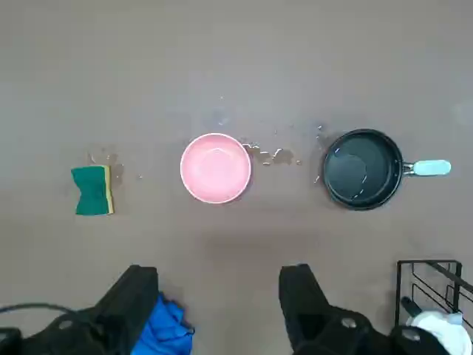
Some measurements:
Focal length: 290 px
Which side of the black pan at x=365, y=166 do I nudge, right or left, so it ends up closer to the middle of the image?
Right.
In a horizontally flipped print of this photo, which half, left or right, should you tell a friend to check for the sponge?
Right.
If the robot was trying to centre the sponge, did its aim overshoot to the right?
Yes.
